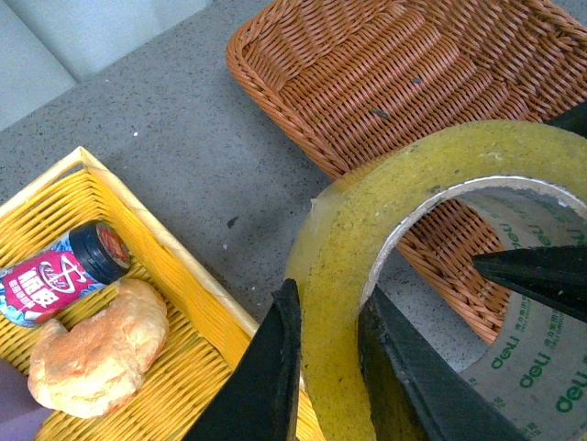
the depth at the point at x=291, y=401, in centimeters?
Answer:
6.4
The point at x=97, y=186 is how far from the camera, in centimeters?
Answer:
26.9
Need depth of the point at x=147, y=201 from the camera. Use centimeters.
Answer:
31.8
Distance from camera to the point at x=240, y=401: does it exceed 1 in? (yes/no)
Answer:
Yes
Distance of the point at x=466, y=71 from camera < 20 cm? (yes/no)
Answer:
No
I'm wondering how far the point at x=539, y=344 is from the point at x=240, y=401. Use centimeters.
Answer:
11.8
